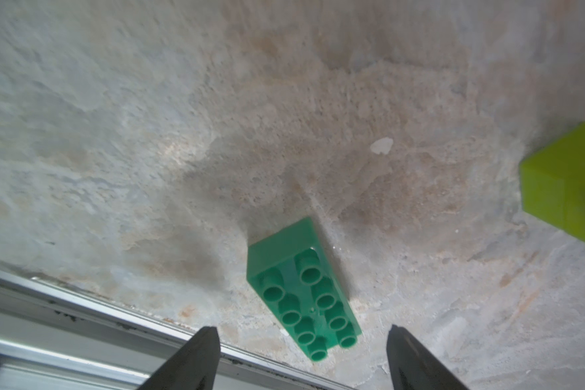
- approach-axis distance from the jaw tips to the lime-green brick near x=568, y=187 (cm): 1.9
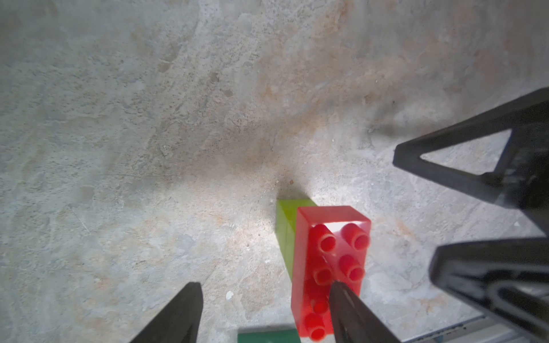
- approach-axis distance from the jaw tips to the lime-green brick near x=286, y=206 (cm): 6.3
